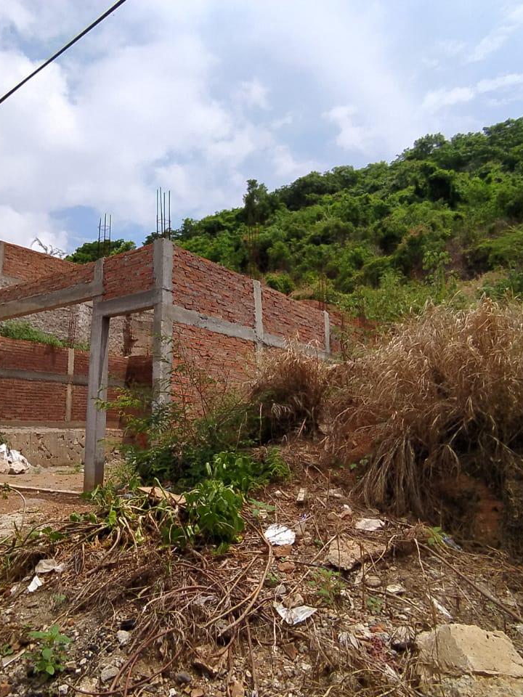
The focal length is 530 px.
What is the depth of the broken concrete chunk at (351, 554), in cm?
325.4
